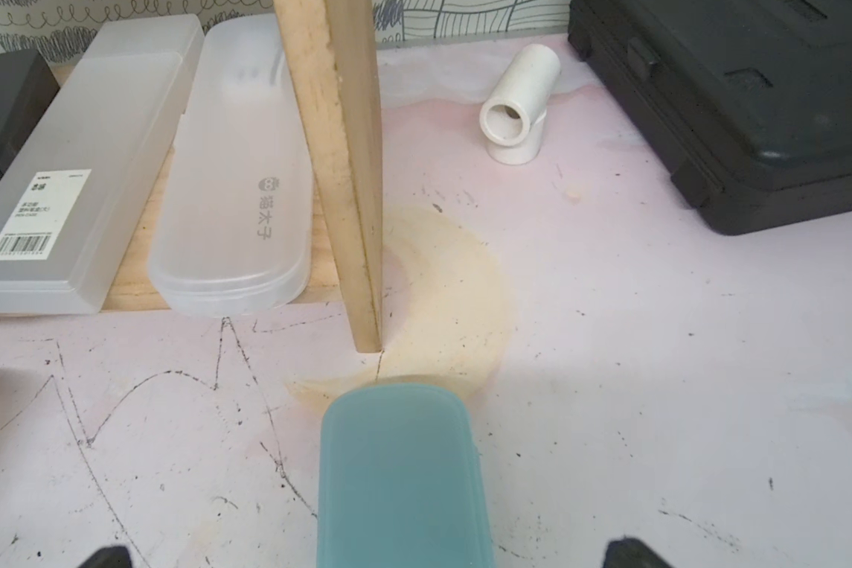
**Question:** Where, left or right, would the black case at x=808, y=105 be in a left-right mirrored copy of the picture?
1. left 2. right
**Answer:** 1. left

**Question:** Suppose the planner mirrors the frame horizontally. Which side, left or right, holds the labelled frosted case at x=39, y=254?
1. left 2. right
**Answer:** 2. right

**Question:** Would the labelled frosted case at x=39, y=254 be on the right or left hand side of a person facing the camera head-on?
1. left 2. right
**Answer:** 2. right

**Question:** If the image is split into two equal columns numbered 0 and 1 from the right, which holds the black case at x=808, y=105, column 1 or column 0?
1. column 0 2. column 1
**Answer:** 1. column 0

